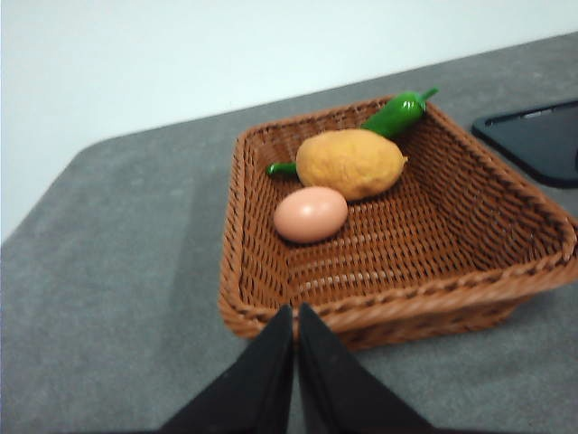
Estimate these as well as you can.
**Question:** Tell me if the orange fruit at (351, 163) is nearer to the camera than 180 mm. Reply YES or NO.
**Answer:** NO

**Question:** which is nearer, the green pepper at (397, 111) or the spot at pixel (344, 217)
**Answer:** the spot at pixel (344, 217)

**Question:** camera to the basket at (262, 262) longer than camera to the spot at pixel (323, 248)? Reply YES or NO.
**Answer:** NO

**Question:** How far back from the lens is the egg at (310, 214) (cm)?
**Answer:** ~30.8 cm

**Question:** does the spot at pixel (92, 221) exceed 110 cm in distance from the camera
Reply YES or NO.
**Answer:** NO

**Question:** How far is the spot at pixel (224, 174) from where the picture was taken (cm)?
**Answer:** ~50.0 cm

